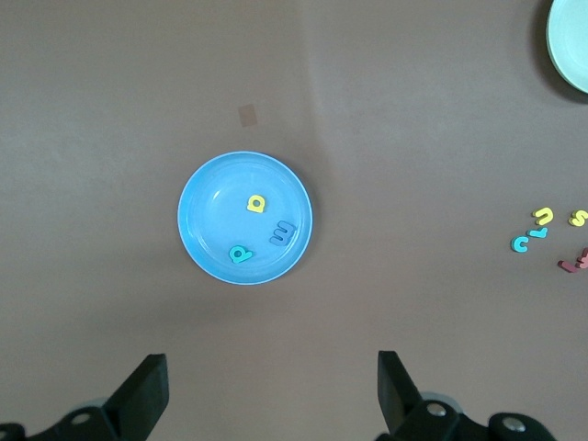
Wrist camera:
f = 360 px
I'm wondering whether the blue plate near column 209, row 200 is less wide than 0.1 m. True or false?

false

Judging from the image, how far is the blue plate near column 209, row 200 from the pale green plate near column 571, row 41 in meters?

0.56 m

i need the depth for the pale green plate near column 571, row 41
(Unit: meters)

0.50 m

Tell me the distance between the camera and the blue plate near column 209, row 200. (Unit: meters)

0.54 m

